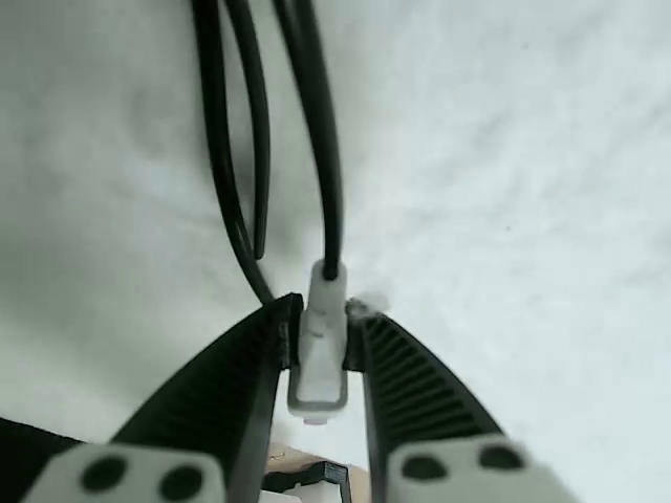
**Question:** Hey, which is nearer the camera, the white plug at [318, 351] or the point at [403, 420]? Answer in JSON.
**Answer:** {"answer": "point at [403, 420]"}

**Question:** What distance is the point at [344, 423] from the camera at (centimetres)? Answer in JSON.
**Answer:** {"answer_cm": 19.9}

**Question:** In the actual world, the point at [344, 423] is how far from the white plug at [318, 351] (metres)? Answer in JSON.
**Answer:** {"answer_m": 0.093}

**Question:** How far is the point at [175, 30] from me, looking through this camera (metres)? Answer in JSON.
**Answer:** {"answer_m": 0.103}

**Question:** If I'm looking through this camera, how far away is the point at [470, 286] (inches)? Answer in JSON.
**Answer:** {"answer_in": 5.7}

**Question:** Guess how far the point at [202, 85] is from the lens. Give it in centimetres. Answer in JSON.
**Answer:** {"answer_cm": 10.9}

